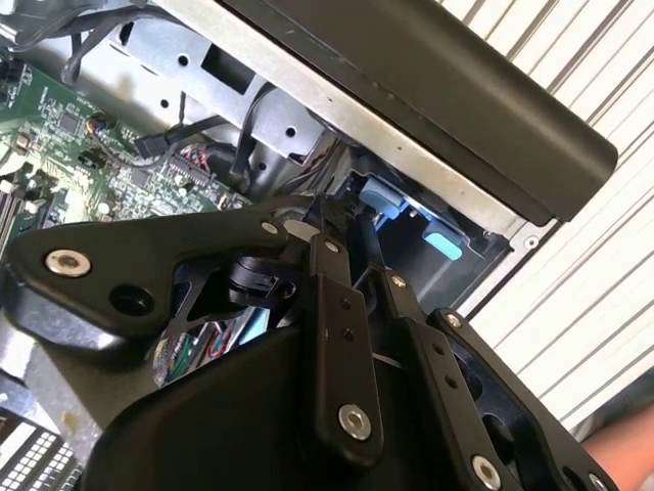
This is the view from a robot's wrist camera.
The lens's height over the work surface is 30.2 centimetres.
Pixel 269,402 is 25.1 centimetres above the work surface.
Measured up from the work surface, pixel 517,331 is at 0.0 centimetres.
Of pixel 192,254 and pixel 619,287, pixel 619,287 is lower.
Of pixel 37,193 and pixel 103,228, pixel 37,193 is lower.
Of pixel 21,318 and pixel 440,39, pixel 21,318 is higher.
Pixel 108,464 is 26.9 centimetres above the work surface.
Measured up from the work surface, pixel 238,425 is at 25.7 centimetres.
